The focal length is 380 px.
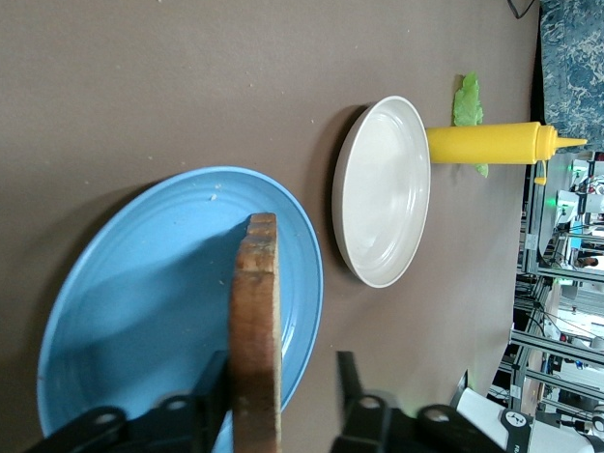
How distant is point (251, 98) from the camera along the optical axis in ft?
0.864

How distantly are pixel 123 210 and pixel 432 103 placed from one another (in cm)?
46.4

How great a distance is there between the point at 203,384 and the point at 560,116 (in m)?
1.488

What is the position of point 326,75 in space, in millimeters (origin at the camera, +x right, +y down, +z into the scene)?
(21, -131, 326)

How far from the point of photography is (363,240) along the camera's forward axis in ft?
1.306

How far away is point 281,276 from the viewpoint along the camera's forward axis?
293 mm

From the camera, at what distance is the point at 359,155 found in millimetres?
371

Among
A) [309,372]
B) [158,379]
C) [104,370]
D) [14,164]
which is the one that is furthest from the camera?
[309,372]

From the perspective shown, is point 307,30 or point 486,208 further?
point 486,208

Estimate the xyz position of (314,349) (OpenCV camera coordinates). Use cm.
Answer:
(1.2, 11.9, 36.1)

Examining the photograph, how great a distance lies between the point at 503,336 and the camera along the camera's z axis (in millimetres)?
1309

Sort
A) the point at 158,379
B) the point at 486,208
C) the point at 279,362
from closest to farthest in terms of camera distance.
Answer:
the point at 158,379 < the point at 279,362 < the point at 486,208

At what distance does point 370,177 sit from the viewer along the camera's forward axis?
0.395 m

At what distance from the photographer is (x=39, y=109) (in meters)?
0.167

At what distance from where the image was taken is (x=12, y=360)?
0.556 feet

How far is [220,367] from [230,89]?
179mm

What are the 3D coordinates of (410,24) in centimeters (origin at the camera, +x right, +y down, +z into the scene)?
(12.9, -24.0, 44.1)

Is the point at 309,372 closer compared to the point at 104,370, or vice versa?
the point at 104,370

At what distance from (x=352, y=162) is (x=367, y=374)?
266mm

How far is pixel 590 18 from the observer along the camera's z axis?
1.094 metres

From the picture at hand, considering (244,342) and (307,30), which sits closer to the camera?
(244,342)

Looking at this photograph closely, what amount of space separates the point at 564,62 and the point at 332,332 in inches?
50.97

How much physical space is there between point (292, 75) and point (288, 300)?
0.178m
